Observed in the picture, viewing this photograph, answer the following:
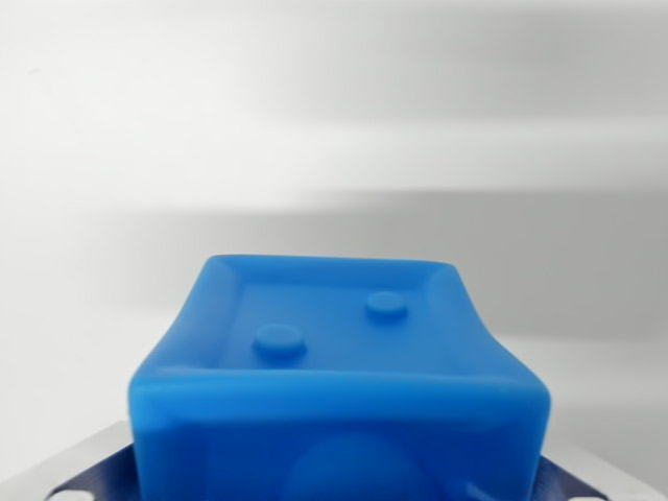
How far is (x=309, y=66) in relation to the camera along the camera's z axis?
17.6 centimetres

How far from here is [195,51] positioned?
17.5 cm

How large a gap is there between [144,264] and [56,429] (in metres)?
0.082

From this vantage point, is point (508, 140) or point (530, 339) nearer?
point (508, 140)

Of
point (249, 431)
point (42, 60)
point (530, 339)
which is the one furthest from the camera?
point (530, 339)

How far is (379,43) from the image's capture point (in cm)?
17.4

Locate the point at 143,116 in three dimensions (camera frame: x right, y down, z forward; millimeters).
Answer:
(-68, -46, 181)

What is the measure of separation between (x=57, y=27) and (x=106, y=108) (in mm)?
28

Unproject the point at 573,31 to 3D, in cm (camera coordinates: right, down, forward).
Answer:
(7.5, -7.2, 17.4)

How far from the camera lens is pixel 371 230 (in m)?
0.192

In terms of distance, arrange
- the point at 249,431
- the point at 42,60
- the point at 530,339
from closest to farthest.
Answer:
1. the point at 249,431
2. the point at 42,60
3. the point at 530,339

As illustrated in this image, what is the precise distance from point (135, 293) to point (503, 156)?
14.3 cm

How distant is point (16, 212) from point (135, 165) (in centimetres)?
4.7

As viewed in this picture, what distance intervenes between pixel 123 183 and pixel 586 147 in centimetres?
16.2

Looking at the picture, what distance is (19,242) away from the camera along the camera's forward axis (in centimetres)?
19.3

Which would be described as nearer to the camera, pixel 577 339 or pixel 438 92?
pixel 438 92

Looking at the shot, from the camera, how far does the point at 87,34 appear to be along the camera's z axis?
0.174 metres

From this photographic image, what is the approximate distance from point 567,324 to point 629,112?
3.11 inches

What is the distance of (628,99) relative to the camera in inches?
7.07

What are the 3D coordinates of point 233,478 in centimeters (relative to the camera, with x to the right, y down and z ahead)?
(-1.6, 3.2, 7.6)

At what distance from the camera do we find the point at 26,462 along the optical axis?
219 mm

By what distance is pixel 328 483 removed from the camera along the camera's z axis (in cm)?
7.6
